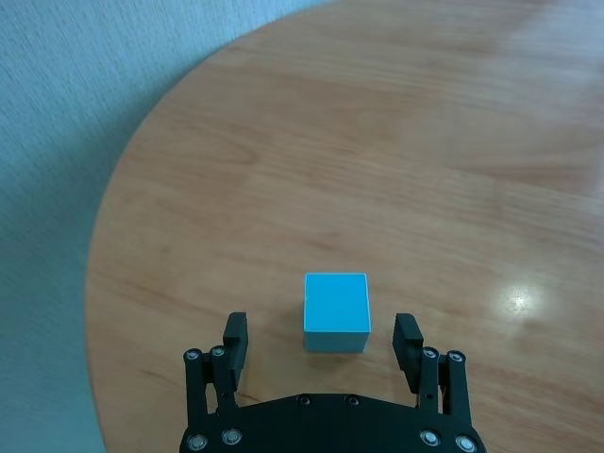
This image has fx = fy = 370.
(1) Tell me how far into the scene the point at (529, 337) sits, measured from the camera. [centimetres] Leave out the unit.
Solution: 19.0
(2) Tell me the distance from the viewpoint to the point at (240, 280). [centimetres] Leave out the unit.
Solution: 21.8
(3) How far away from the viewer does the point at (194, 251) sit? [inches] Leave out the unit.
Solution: 9.1
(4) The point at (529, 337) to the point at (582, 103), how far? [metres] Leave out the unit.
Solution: 0.220
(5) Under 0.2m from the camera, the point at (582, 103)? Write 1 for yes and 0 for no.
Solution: 0
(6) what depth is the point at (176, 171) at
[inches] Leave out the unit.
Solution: 10.8
